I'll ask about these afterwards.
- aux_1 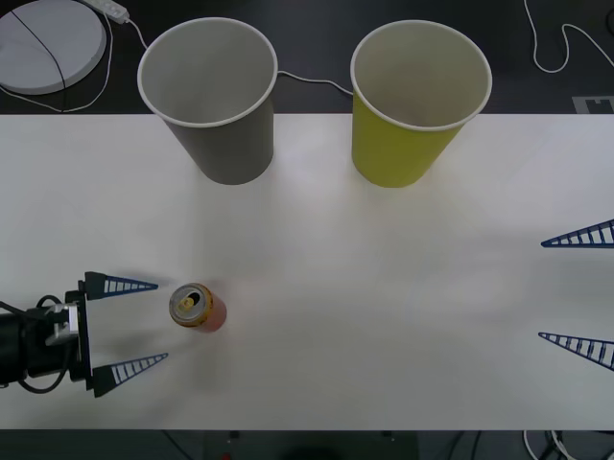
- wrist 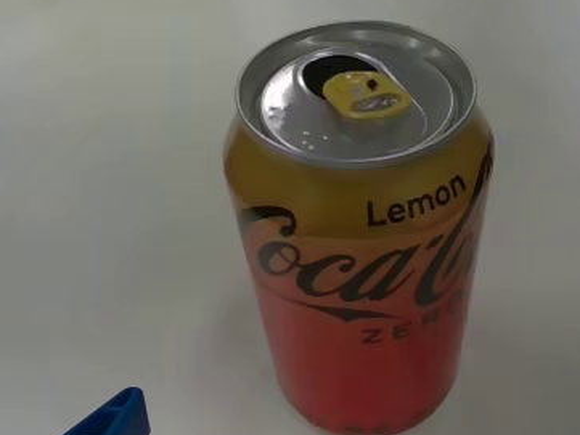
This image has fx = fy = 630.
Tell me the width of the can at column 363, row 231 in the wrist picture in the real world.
roughly 62 mm
